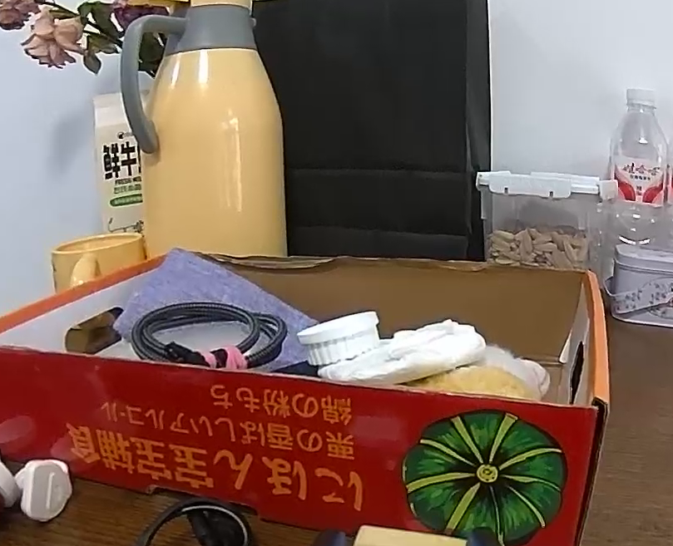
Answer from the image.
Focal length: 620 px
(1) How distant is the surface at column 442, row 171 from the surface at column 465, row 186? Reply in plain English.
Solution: 0.027 m or so.
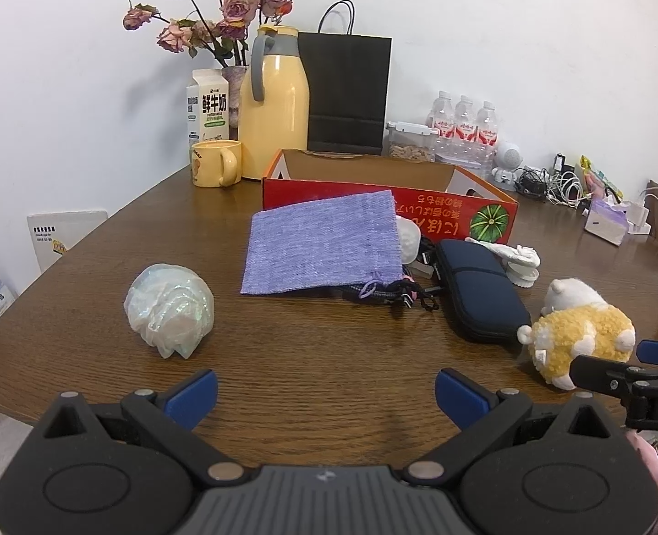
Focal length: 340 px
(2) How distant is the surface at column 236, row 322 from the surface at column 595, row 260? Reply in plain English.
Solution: 0.575 m or so.
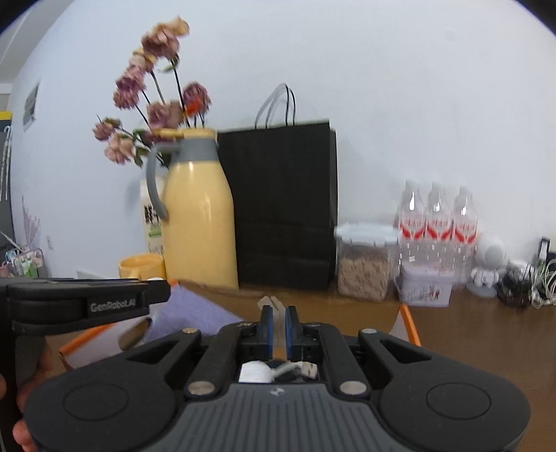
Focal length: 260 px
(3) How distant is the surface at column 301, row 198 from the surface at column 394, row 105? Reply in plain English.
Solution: 0.309 m or so.
